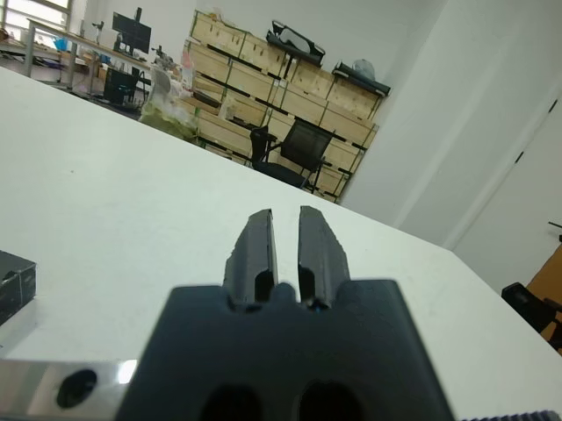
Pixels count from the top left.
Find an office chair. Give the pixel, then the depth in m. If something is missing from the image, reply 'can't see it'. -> (299,148), 2.34 metres
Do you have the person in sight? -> no
